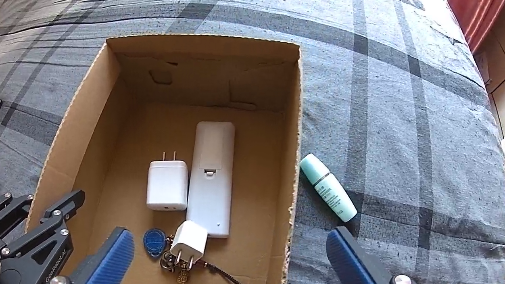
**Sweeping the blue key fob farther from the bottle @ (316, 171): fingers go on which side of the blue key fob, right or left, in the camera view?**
right

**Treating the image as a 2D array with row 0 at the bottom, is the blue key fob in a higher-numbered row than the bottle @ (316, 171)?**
no

